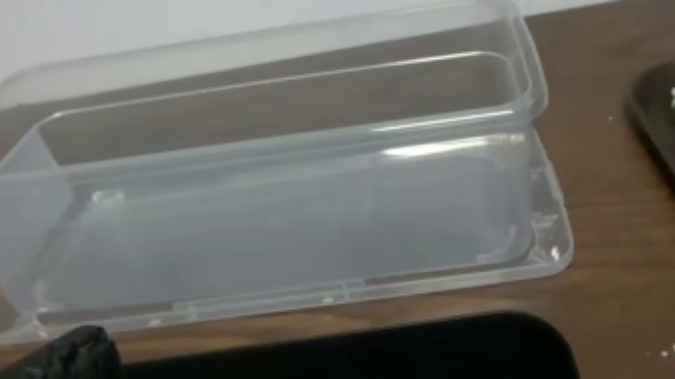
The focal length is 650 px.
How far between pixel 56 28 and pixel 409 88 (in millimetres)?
384

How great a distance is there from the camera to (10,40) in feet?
2.051

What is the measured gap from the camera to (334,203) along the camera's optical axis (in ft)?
1.050

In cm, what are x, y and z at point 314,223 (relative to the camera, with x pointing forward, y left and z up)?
(33.2, 1.1, -1.7)

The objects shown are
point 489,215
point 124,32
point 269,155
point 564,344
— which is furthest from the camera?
point 124,32

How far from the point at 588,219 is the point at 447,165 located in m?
0.105

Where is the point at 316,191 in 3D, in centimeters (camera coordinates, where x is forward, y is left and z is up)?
(32.1, 0.9, -0.1)

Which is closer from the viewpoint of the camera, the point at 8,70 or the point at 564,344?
the point at 564,344

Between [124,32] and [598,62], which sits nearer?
[598,62]

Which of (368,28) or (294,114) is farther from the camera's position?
(294,114)

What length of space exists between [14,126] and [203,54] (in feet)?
0.395

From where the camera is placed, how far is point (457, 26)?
0.352 meters

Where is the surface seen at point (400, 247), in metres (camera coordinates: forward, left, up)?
(0.332, -0.033, -0.029)

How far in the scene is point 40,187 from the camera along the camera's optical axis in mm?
313

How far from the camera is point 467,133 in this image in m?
0.274

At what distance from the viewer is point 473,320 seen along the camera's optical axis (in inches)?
9.96

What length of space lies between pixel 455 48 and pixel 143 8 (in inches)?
13.64

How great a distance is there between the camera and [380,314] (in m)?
0.326

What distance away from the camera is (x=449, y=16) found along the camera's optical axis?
1.176 feet

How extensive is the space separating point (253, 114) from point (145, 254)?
117 mm

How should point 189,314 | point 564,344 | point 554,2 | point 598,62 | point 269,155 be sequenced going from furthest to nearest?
point 554,2
point 598,62
point 189,314
point 269,155
point 564,344

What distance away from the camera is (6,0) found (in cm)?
60.1

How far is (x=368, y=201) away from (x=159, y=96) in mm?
177
